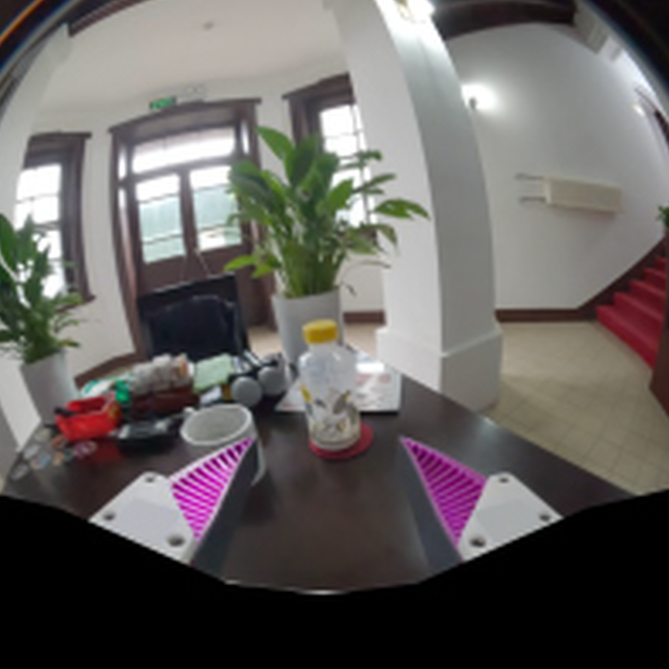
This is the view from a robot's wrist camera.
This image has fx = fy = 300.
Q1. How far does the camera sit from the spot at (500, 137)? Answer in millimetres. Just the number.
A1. 2212

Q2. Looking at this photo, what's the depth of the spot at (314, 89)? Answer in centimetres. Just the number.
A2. 262.5

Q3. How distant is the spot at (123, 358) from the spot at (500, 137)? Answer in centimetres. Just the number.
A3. 490.2

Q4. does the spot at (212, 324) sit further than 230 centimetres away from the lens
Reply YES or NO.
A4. NO.

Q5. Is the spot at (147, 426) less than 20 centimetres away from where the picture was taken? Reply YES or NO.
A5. NO.

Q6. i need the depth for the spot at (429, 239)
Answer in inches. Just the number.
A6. 46.0

